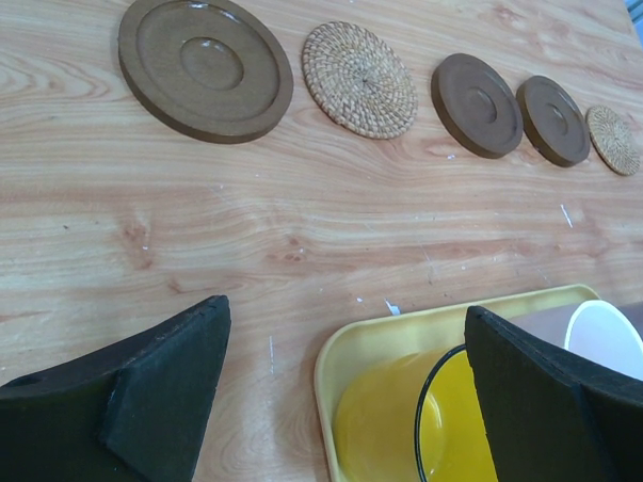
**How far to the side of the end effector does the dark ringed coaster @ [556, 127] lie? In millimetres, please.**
222 millimetres right.

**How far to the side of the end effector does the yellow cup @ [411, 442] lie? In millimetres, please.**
28 millimetres right.

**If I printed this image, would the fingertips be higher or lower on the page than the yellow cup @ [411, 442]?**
Higher.

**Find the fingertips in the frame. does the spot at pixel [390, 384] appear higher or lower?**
Lower.

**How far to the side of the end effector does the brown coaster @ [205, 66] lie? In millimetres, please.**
96 millimetres left.

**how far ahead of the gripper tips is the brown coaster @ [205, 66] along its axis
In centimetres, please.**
18.6 centimetres.

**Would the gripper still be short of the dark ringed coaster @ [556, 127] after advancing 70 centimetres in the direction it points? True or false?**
False.

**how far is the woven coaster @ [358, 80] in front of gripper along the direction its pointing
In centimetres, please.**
24.3 centimetres.

